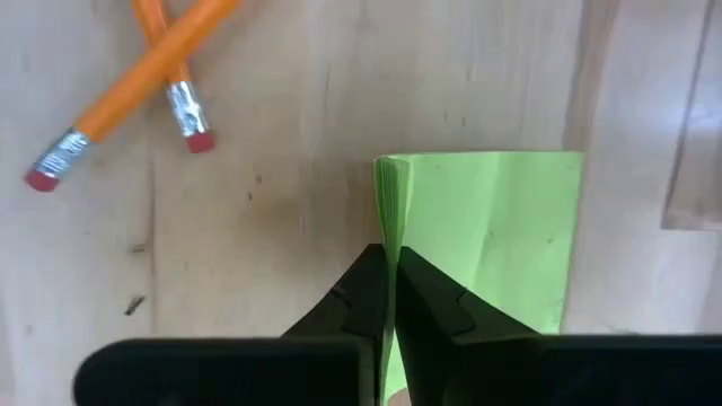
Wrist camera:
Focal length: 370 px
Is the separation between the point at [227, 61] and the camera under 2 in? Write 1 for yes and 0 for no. 0
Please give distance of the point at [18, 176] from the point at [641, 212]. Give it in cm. Around 20.3 cm
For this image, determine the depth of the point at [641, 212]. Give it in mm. Around 131 mm
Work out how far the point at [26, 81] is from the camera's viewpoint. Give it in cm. Around 10.2 cm
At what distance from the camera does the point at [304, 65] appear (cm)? Around 10.9 cm
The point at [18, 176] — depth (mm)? Around 106 mm
